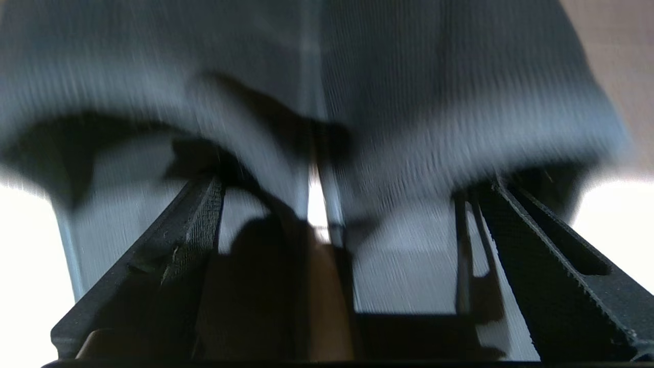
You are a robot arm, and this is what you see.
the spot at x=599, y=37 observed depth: 16.2 centimeters
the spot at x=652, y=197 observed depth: 16.4 centimeters
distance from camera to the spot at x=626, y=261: 15.9 centimeters
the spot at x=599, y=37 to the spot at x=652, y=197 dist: 8.5 centimeters
